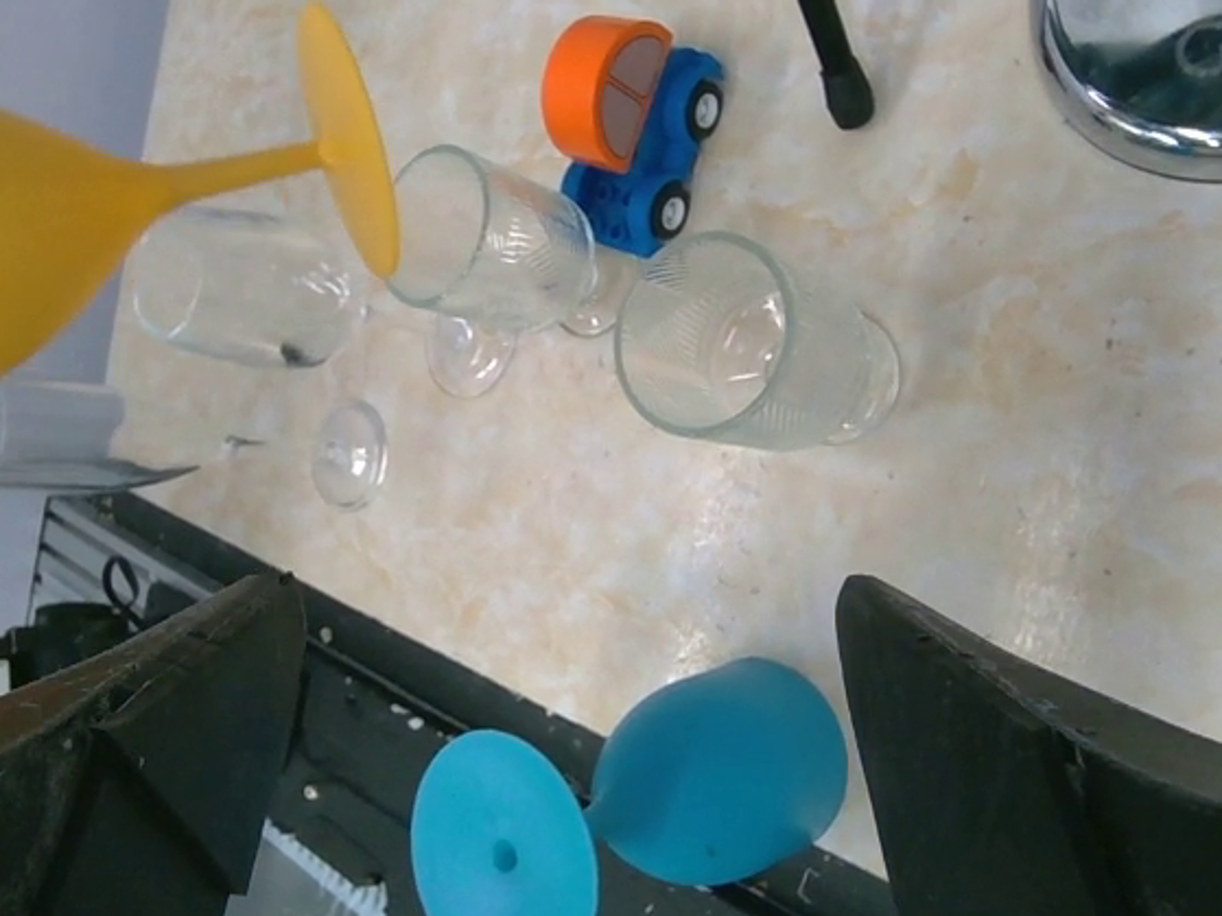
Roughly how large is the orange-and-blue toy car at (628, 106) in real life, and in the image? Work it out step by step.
Physical size ≈ 8.9 cm
Opposite edges: (590, 222), (656, 23)
Apparent size = √((656 - 590)² + (222 - 23)²) = 210 px
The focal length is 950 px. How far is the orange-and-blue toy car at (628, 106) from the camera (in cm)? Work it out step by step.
Depth = focal length · physical size / apparent size = 950 · 8.9 / 210 = 40.3 cm
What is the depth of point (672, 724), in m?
0.346
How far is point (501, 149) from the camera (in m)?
0.527
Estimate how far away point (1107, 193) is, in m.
0.339
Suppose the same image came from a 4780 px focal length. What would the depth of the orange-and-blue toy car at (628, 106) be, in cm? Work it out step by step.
Depth = focal length · physical size / apparent size = 4780 · 8.9 / 210 = 202.6 cm
